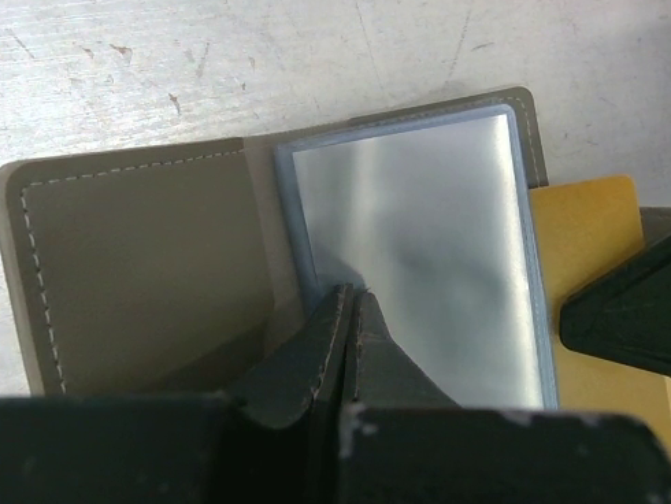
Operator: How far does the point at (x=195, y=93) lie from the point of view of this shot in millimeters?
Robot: Around 143 mm.
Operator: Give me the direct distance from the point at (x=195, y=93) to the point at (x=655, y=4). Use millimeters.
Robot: Somewhere around 150 mm.
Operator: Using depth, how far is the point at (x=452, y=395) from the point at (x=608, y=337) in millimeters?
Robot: 46 mm or so.
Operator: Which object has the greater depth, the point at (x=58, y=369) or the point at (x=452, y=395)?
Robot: Probably the point at (x=452, y=395).
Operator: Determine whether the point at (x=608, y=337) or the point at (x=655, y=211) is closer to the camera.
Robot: That would be the point at (x=608, y=337).
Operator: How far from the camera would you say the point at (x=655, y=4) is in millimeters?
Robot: 168 mm from the camera.
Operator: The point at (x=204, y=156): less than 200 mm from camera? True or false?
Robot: true
